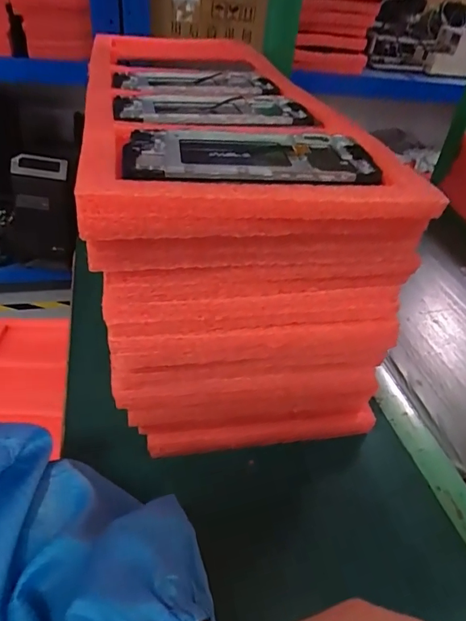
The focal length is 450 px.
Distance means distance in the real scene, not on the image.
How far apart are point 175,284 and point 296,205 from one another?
87 mm

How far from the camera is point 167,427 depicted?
370mm

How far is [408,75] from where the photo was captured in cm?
158.8

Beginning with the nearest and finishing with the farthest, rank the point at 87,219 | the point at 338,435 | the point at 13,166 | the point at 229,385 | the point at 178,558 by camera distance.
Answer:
1. the point at 87,219
2. the point at 178,558
3. the point at 229,385
4. the point at 338,435
5. the point at 13,166

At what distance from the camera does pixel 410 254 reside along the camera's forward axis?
301 millimetres

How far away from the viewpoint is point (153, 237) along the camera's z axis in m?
0.24

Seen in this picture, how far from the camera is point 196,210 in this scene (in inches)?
9.21

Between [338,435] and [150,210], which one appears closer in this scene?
[150,210]

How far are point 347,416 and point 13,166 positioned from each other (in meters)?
1.50

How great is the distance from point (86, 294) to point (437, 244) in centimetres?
61.2

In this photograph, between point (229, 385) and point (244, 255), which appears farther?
point (229, 385)

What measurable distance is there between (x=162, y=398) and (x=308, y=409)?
0.13 m

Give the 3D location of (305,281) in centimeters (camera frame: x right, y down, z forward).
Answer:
(4.8, -1.9, 29.6)

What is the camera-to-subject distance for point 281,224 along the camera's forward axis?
25.3 cm

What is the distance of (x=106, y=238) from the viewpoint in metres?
0.24

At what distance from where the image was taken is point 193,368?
317 millimetres

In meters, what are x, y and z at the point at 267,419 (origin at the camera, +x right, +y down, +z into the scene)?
(0.030, 0.095, 0.390)

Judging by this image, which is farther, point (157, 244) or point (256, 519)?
point (256, 519)

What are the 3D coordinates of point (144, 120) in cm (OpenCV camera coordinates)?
(-6.5, -14.0, 32.9)

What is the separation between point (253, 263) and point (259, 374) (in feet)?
0.33

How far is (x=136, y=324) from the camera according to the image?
0.29 metres

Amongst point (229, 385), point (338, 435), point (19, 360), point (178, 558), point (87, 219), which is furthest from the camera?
point (19, 360)

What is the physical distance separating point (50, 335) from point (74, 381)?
486mm
